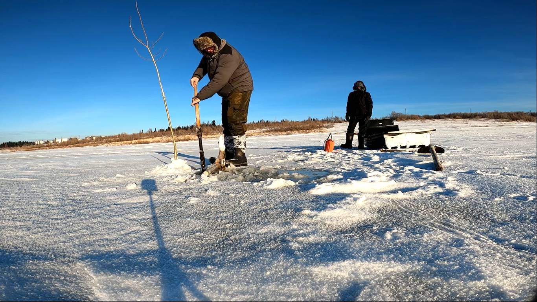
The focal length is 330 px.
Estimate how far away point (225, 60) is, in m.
4.077
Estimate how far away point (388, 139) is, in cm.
556.0
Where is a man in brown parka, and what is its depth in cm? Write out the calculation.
Position in the image: (227, 89)
Endpoints: (211, 32), (243, 165)
Span in pixels = sqrt((243 - 211)^2 + (165 - 32)^2) = 137 px
Actual span ≈ 179.5 cm
Distance = focal length * actual span / span in pixels = 330 * 179.5 / 137 = 432.4 cm
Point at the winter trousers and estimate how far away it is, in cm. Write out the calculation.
Position in the image: (235, 120)
Endpoints: (232, 153), (237, 91)
Span in pixels = sqrt((237 - 232)^2 + (153 - 91)^2) = 62 px
Actual span ≈ 83.0 cm
Distance = focal length * actual span / span in pixels = 330 * 83.0 / 62 = 441.8 cm
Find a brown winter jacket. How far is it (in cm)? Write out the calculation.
Position in the image: (222, 69)
Endpoints: (202, 34), (235, 91)
Span in pixels = sqrt((235 - 202)^2 + (91 - 34)^2) = 66 px
Actual span ≈ 83.8 cm
Distance = focal length * actual span / span in pixels = 330 * 83.8 / 66 = 419.0 cm
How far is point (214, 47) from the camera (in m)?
4.092
